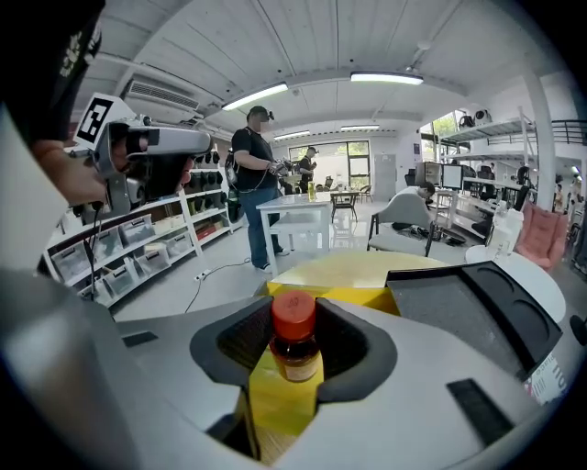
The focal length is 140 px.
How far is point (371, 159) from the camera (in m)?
4.761
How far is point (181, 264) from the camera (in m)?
1.878
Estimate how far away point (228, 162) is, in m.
1.158
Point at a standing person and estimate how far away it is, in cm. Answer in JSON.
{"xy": [252, 173], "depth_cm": 117.0}
